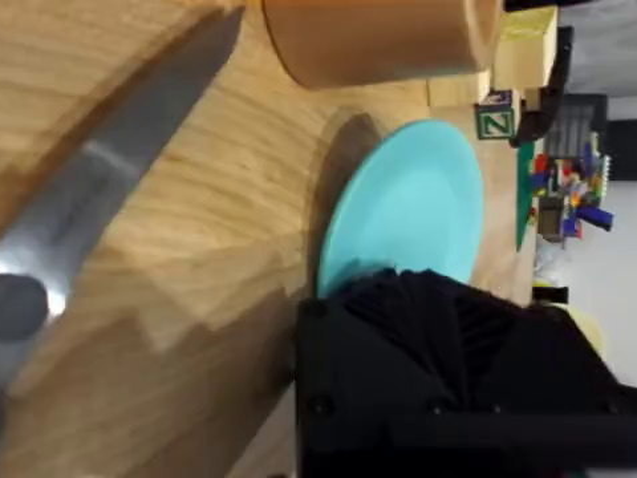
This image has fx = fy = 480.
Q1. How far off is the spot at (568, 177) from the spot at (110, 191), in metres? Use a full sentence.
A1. In the real scene, the spot at (110, 191) and the spot at (568, 177) are separated by 0.764 metres, point to point.

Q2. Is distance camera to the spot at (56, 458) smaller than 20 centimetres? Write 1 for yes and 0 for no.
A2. 1

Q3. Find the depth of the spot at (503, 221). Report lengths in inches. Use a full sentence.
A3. The z-distance from the camera to the spot at (503, 221) is 24.0 inches.

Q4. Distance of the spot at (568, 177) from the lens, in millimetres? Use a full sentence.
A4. Measured from the camera, the spot at (568, 177) is 733 millimetres away.

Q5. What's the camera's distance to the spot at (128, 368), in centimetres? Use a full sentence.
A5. The spot at (128, 368) appears at a camera distance of 10.5 centimetres.

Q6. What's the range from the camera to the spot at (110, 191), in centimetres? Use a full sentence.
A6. In camera coordinates, the spot at (110, 191) has a depth of 8.9 centimetres.

